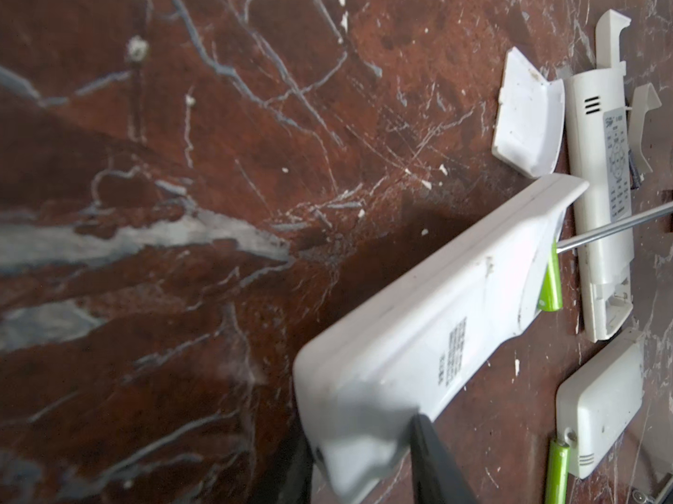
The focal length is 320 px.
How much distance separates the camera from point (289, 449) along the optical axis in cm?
7.9

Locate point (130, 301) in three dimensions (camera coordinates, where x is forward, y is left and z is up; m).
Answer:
(0.075, 0.046, -0.011)

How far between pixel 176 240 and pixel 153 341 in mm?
23

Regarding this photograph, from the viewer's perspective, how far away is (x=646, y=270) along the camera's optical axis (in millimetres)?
270

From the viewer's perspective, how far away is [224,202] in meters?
0.08

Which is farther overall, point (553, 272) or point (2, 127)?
point (553, 272)

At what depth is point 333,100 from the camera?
0.10 m

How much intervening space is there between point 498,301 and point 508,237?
0.02 m

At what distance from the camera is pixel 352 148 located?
0.10 m

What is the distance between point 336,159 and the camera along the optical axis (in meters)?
0.10

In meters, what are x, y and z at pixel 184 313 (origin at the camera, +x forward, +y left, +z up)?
(0.081, 0.037, -0.014)

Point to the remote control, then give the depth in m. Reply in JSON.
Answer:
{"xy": [426, 314], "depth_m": 0.085}

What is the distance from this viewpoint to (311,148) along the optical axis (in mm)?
96

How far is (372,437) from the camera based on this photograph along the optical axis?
82mm

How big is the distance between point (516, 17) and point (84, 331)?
201mm

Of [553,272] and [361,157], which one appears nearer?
[361,157]

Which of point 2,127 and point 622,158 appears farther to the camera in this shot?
point 622,158

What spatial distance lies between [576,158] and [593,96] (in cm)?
3.1
